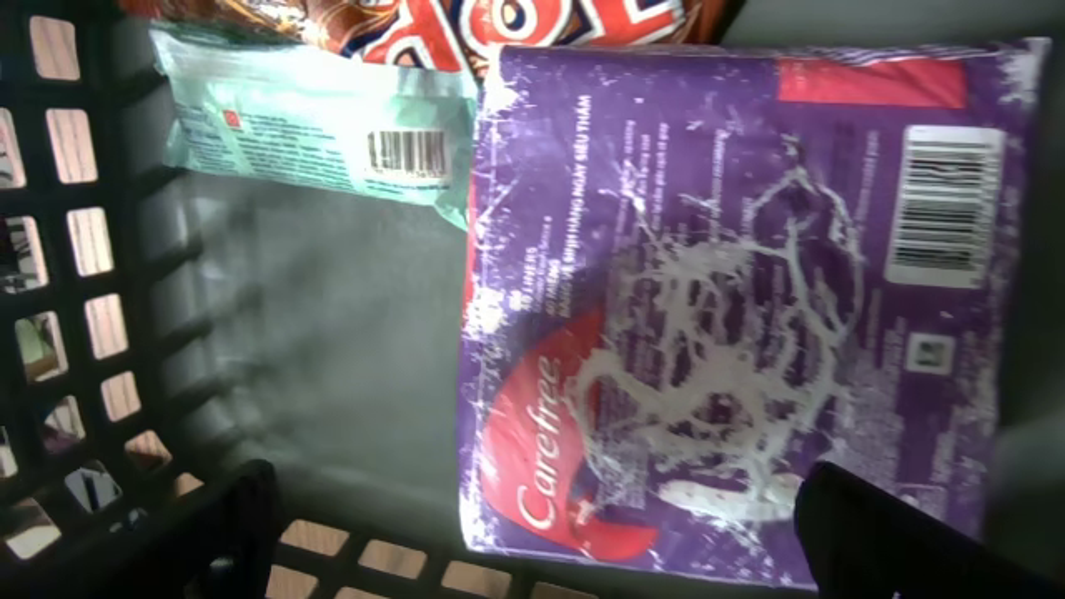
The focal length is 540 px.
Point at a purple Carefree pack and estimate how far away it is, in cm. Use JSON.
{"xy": [733, 300], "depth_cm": 12.5}
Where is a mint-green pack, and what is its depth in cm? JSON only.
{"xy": [300, 115], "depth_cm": 15.9}
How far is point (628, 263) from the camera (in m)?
0.128
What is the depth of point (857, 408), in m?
0.123
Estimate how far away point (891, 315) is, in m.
0.118
